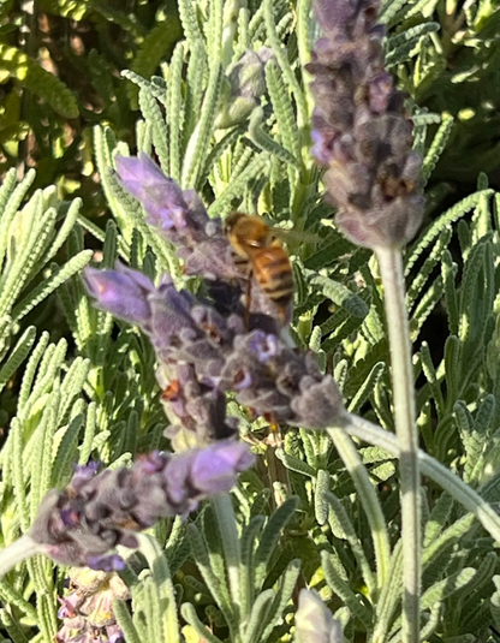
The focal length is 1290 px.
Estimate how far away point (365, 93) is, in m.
0.132
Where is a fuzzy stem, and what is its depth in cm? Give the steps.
Position in the image: (404, 435)
Opposite edges: (393, 248), (415, 641)
Size in the image = √((415 − 393)² + (641 − 248)²) = 394 px
Physical size ≈ 4.0 cm
Depth = focal length × physical size ÷ size in the image = 1290 × 4.0 ÷ 394 = 13.1 cm
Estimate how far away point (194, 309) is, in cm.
14.1
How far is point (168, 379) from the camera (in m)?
0.145
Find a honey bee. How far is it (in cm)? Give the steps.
Position in the image: (261, 257)
Opposite edges: (236, 212), (285, 316)
Size in the image = √((285 − 236)² + (316 − 212)²) = 115 px
Physical size ≈ 1.4 cm
Depth = focal length × physical size ÷ size in the image = 1290 × 1.4 ÷ 115 = 15.7 cm
